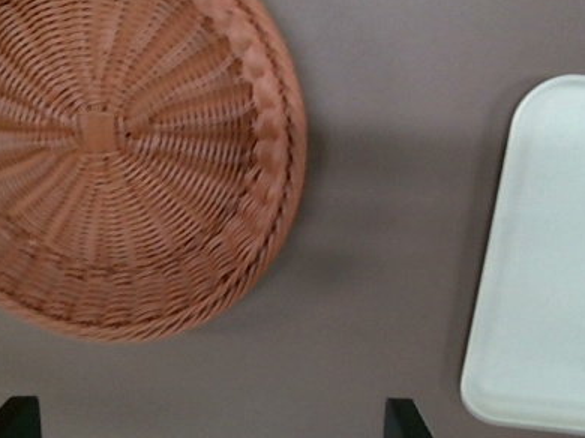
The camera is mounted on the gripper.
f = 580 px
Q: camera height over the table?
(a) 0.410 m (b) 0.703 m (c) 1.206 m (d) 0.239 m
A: a
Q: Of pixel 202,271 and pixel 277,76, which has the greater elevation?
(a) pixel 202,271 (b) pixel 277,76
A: b
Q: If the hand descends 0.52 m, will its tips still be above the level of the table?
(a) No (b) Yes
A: a
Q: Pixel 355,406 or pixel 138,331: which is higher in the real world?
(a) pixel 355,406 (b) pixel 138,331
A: b
